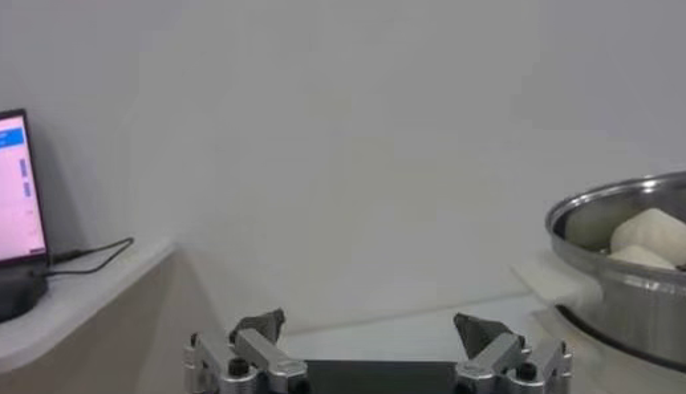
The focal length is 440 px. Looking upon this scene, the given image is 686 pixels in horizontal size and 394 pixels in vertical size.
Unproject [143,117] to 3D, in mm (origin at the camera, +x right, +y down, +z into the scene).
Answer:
(-308, -123, 686)

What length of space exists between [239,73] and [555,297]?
1.741ft

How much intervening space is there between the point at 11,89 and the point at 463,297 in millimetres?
792

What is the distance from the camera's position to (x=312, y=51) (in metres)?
0.653

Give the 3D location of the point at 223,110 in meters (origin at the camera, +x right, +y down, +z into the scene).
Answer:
(-0.183, -0.131, 0.677)

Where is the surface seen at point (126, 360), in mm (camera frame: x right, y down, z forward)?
(-392, 295, 785)

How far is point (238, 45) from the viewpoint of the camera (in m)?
0.656

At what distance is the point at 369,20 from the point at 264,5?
0.153 metres

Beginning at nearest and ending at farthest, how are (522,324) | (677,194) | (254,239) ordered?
(677,194) < (522,324) < (254,239)

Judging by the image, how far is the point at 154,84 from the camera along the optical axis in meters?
0.674

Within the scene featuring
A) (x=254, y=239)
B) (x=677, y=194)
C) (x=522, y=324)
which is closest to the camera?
(x=677, y=194)

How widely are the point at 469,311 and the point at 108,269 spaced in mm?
548

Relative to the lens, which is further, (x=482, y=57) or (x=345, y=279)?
(x=345, y=279)

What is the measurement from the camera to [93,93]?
683mm

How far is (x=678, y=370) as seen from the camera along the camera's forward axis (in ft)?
0.948

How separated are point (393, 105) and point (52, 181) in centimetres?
56.3

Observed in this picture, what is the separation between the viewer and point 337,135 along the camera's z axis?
677 mm

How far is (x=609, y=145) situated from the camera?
0.657 meters

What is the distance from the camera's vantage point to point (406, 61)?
0.649 meters

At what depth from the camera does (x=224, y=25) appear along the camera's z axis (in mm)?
651

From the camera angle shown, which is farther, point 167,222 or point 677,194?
point 167,222

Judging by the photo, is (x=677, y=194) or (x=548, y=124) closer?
(x=677, y=194)

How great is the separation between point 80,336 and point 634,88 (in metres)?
1.002
